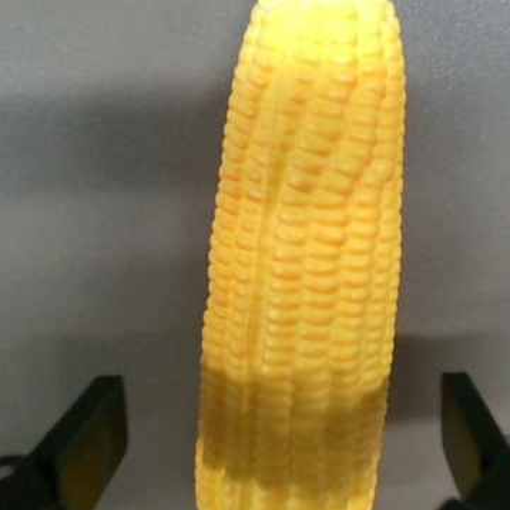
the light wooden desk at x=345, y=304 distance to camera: not in the image
